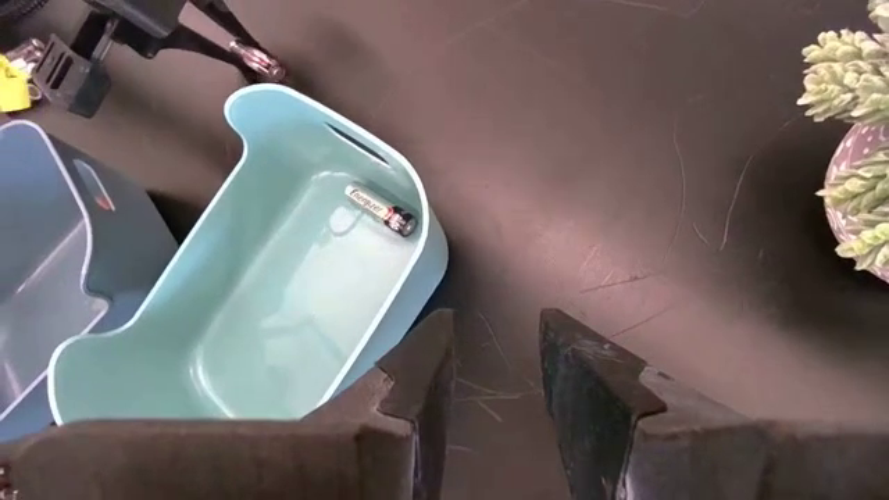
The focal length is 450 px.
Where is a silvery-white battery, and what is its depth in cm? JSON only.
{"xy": [393, 215], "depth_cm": 27.0}
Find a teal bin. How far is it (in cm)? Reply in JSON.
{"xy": [292, 292], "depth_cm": 29.4}
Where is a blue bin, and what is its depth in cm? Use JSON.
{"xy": [90, 206], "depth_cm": 26.4}
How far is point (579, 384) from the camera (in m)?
0.077
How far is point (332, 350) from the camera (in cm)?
27.7
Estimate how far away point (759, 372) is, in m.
0.213
